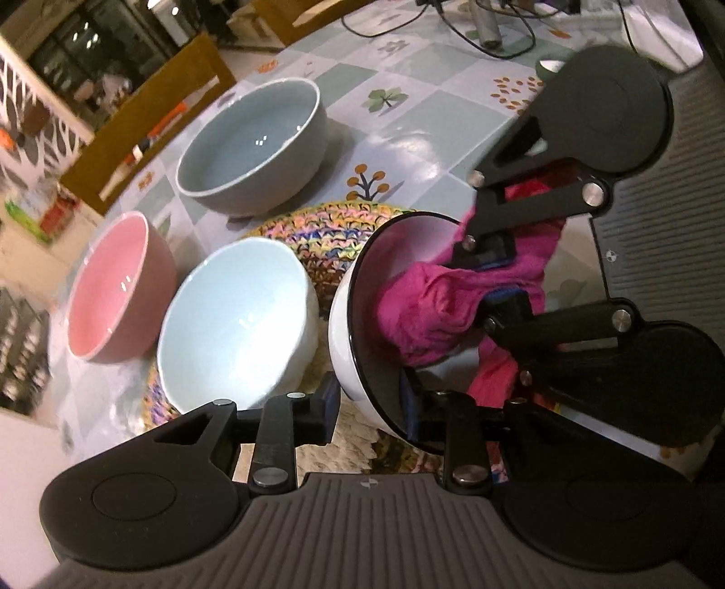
From the grey bowl at column 253, row 143, how far is the bunched magenta cloth at column 435, row 312? Roughly is fine. Answer: About 12 inches.
How far does the camera sit from the woven mat at column 344, row 232? Roughly is fine. Answer: About 11 inches.
How far is the pale blue bowl at column 234, row 317 from me, looking through this camera? Roughly is fine. Answer: About 9 inches.
